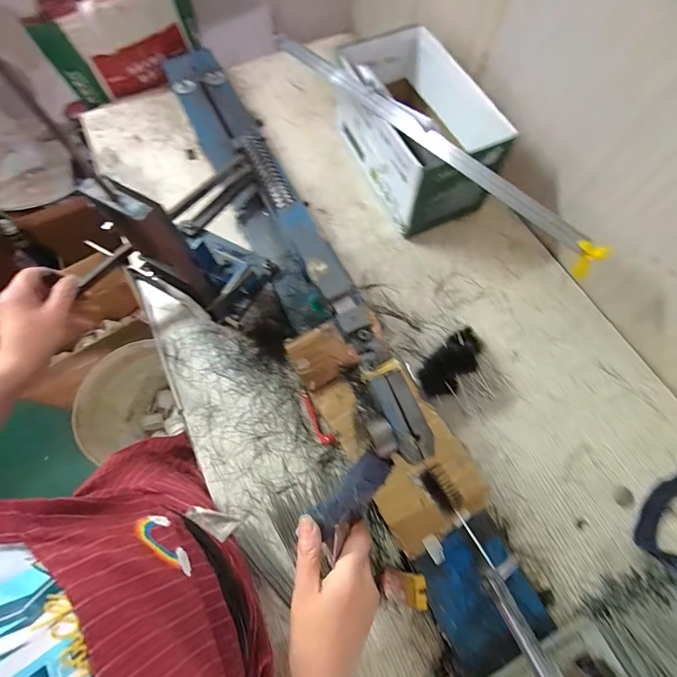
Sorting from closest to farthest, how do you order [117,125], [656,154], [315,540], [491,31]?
[315,540] → [656,154] → [491,31] → [117,125]

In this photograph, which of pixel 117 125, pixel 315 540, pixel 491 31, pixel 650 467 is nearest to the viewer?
pixel 315 540

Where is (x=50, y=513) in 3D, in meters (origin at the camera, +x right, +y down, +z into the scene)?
(-0.197, 0.120, 0.243)

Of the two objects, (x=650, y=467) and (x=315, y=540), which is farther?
(x=650, y=467)

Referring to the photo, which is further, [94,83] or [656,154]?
[94,83]

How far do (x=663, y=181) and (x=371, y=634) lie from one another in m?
0.598

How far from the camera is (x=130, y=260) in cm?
48.0

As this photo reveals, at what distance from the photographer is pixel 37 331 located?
40.6 centimetres

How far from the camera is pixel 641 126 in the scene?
390mm

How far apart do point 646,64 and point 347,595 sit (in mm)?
587

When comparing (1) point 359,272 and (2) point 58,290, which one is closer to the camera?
(2) point 58,290

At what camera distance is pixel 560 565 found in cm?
40.9

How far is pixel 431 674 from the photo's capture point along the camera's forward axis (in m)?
0.373

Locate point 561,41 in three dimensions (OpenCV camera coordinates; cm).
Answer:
(27.4, -36.4, 43.4)

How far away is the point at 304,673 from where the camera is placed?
10.75 inches

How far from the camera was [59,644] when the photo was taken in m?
0.192

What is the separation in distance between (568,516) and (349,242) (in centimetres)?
47.7

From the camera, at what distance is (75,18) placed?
62.4 centimetres

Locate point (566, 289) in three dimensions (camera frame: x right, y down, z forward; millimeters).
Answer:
(339, -73, 527)

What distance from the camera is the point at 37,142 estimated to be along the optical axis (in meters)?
1.104

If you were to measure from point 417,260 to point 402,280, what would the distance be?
4.5 centimetres

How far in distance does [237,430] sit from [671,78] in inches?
24.04

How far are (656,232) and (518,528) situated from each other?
0.390m
